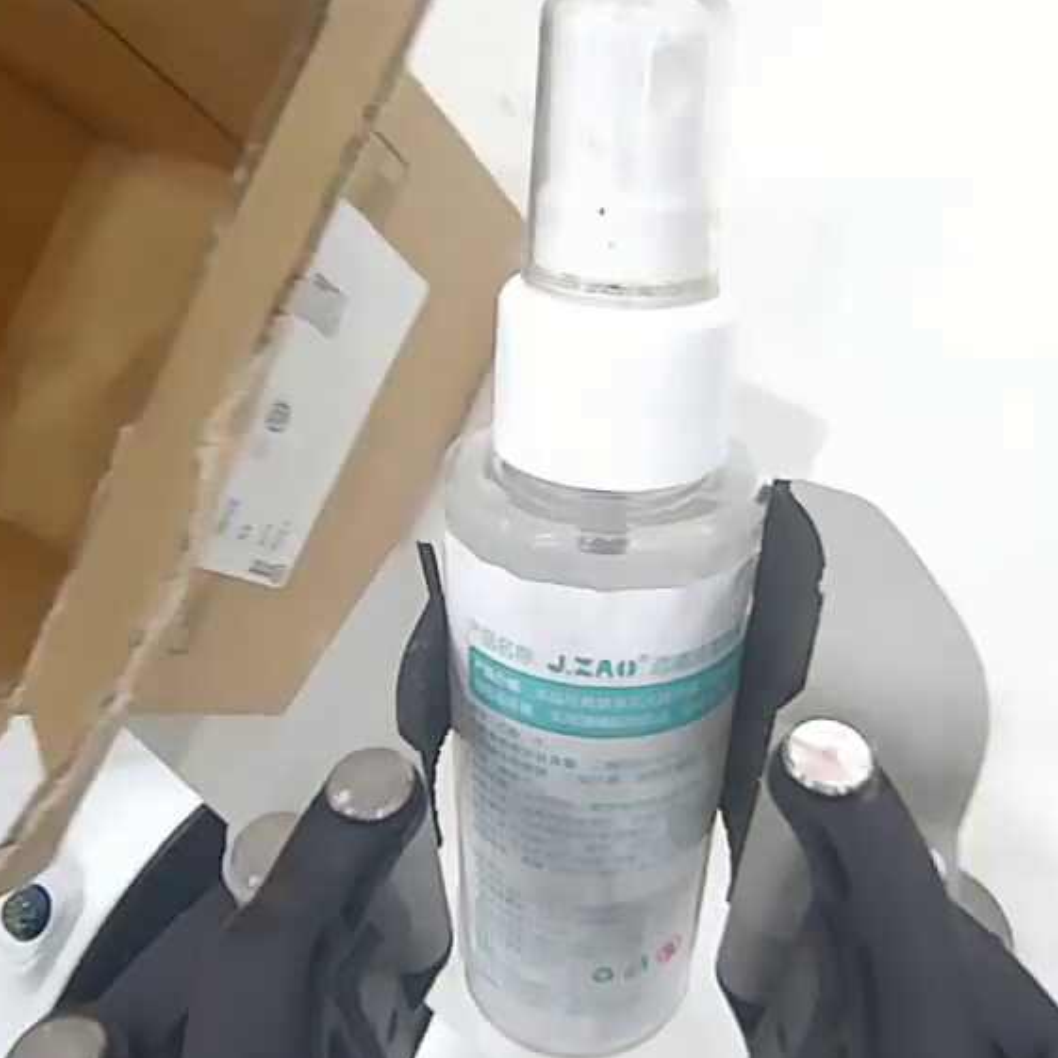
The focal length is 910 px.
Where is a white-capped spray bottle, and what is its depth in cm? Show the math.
Location: (604, 506)
Endpoints: (446, 517), (759, 517)
Span in the image = 759 - 446 = 313 px
Physical span: about 3.4 cm
Depth = focal length * physical span / span in the image = 910 * 3.4 / 313 = 9.9 cm
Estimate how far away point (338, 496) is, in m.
0.351
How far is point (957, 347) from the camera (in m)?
0.345
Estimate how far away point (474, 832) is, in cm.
11.9
